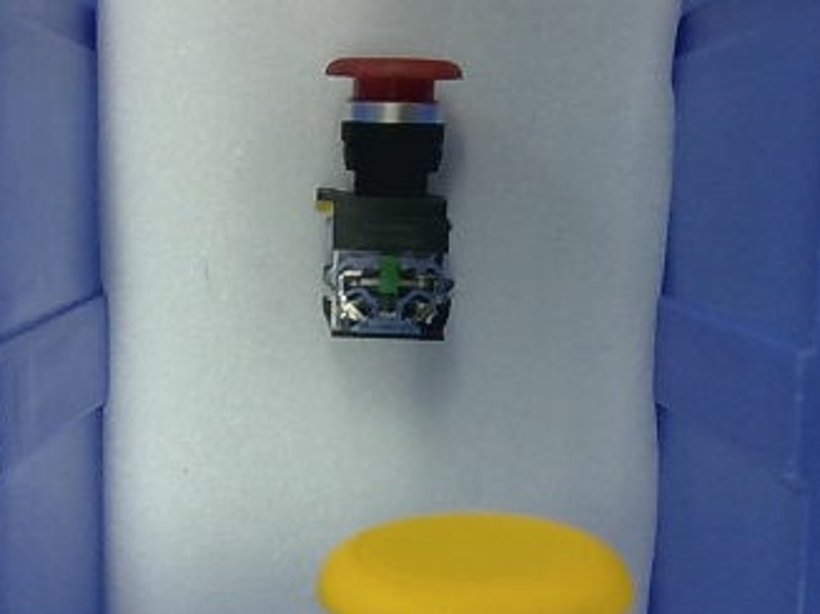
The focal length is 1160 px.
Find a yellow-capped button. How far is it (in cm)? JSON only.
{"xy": [490, 585], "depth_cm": 14.9}
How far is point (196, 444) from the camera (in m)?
0.35
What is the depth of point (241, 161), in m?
0.34
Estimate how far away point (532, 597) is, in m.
0.15
